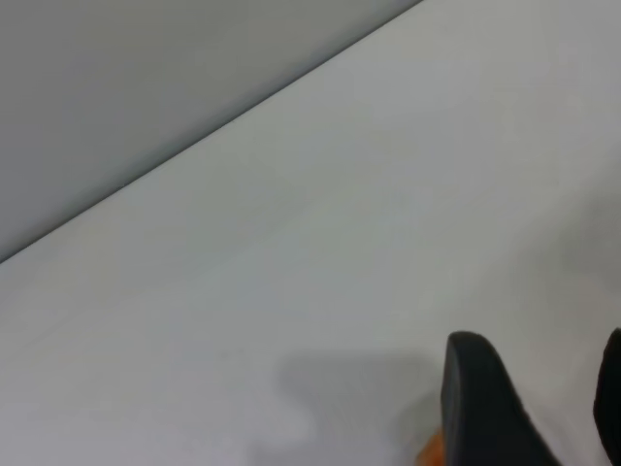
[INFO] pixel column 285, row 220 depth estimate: 16.9 in
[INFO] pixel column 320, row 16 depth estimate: 17.0 in
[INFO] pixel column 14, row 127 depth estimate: 14.4 in
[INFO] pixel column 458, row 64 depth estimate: 17.6 in
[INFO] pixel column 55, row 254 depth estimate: 17.6 in
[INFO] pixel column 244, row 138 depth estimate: 17.9 in
